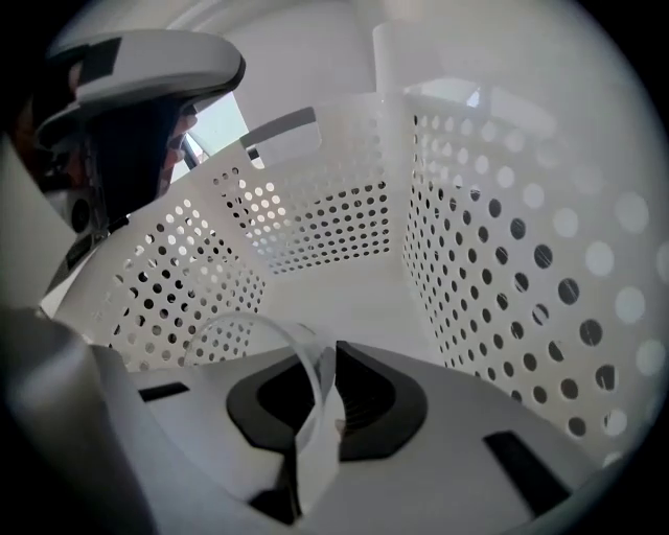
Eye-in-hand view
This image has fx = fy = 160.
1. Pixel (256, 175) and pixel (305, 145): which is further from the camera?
pixel (305, 145)
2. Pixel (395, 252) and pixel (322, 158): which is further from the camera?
pixel (395, 252)
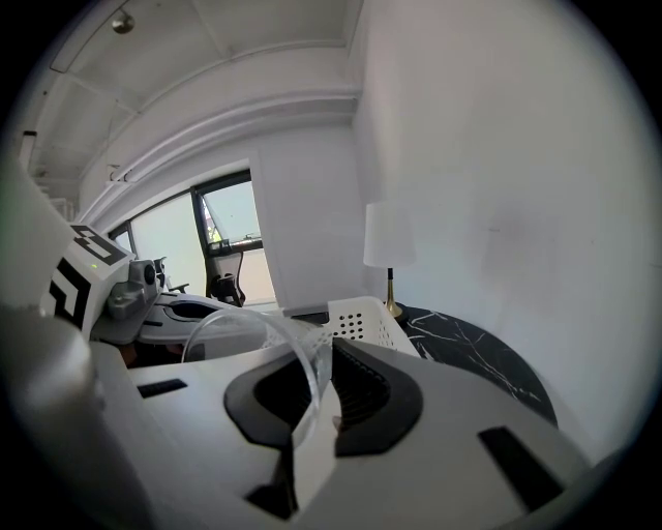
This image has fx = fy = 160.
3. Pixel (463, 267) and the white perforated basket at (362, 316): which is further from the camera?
pixel (463, 267)
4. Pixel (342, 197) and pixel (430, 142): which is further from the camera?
pixel (342, 197)
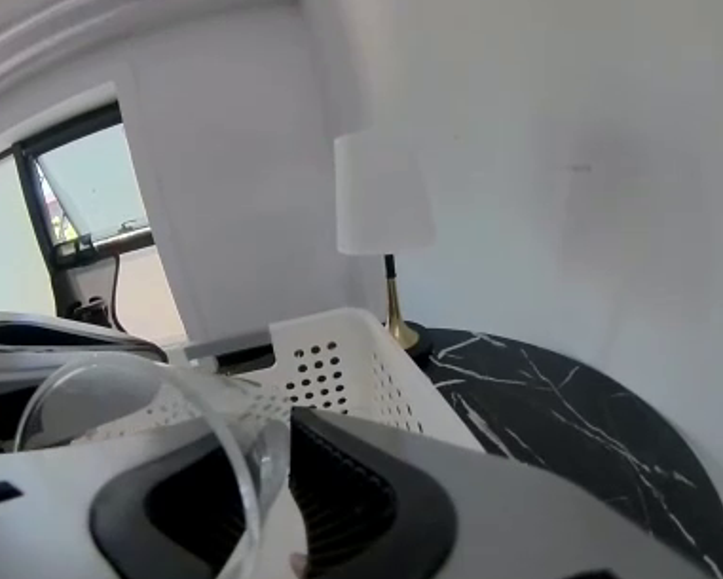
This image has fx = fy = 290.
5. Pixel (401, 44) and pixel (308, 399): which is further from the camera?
pixel (401, 44)
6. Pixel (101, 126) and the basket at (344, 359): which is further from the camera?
pixel (101, 126)
